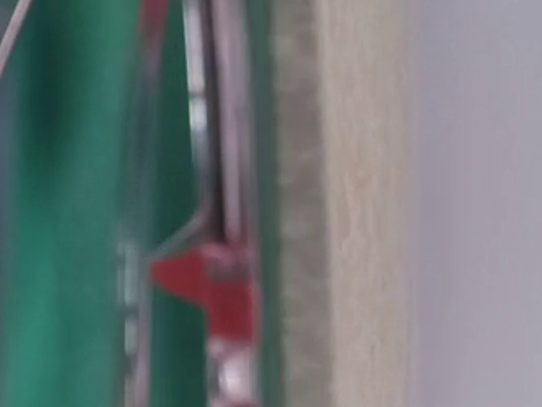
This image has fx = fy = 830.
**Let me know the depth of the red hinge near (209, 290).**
76 millimeters.

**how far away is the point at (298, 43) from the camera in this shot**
116 millimeters.

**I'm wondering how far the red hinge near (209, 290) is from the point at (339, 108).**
383 millimeters.

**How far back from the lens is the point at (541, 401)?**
590 millimeters.

